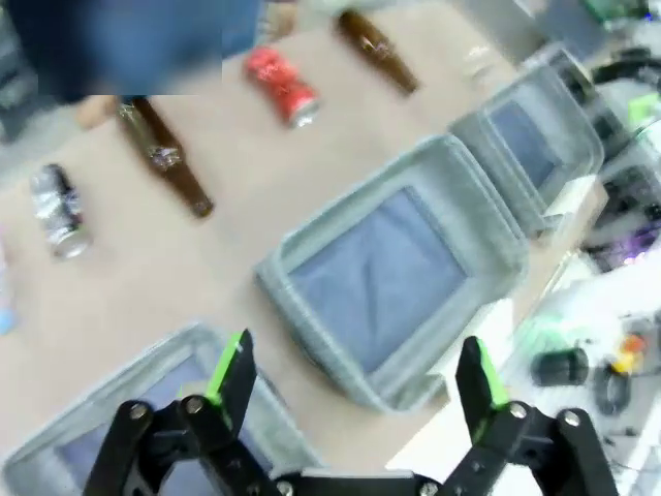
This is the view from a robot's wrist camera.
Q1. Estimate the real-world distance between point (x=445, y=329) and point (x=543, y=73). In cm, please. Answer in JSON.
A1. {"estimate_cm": 52.7}

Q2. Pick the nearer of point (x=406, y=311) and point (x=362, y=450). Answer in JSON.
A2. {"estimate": "point (x=362, y=450)"}

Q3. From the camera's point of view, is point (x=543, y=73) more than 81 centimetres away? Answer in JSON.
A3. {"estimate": false}

